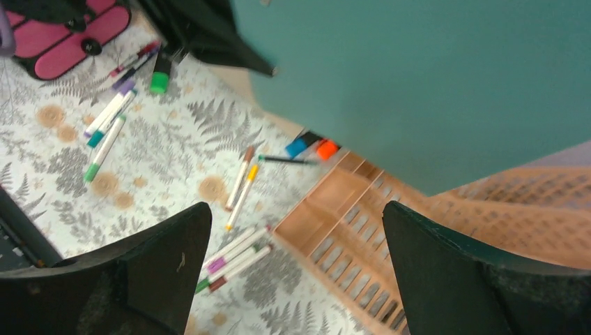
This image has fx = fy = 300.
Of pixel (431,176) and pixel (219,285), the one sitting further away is pixel (219,285).
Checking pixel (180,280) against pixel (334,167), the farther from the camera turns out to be pixel (334,167).
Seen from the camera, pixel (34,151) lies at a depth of 0.48 m.
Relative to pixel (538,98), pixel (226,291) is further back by 0.32 m.
